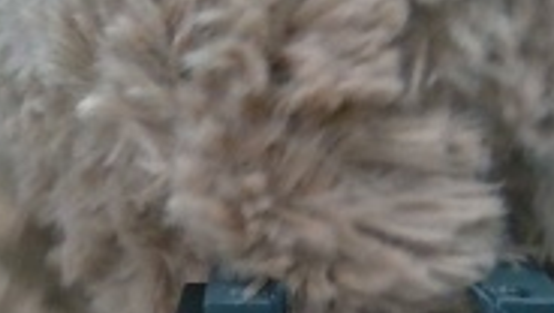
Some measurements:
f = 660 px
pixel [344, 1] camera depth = 8cm
